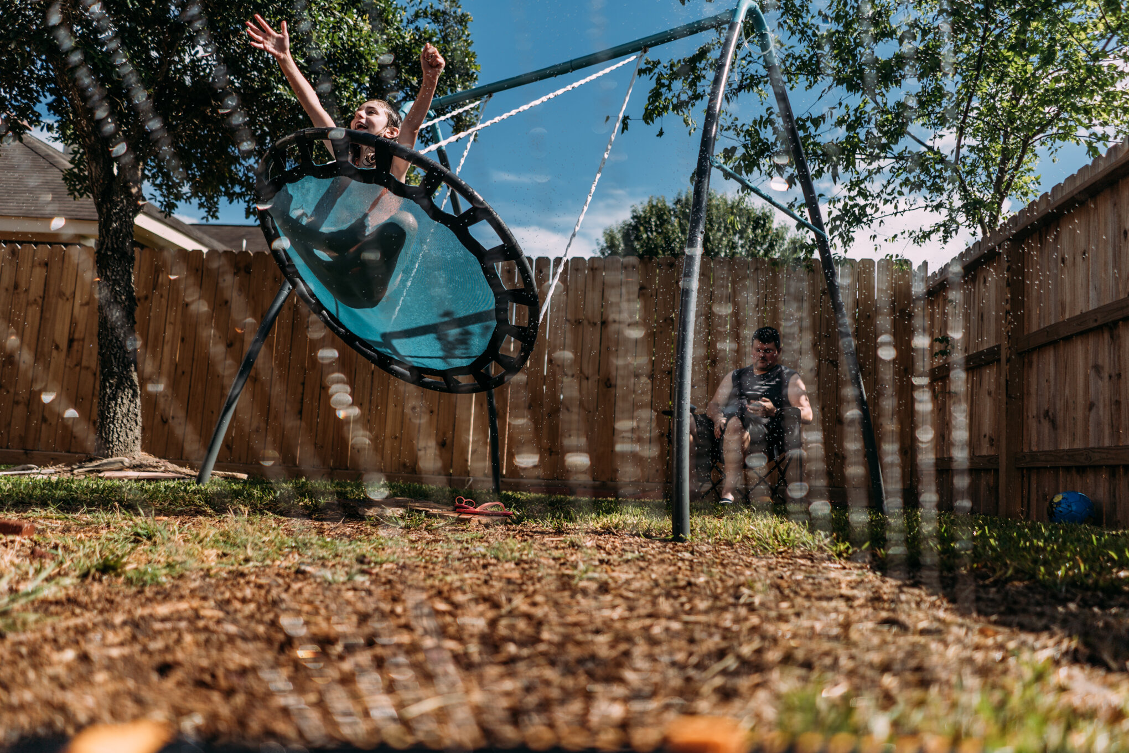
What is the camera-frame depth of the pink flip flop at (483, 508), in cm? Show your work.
Edge pixels: (454, 504), (513, 512)
Physical span across the line of sight ≈ 28.7 cm
Span in pixels = √((513 − 454)² + (512 − 504)²) = 60 px
Focal length ≈ 680 px
Depth = focal length × physical span ÷ span in pixels = 680 × 28.7 ÷ 60 = 325.3 cm
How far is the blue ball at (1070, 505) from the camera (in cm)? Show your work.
Edge pixels: (1047, 507), (1094, 507)
Physical span across the line of sight ≈ 23.5 cm
Span in pixels = 1094 − 1047 = 47 px
Depth = focal length × physical span ÷ span in pixels = 680 × 23.5 ÷ 47 = 340.0 cm
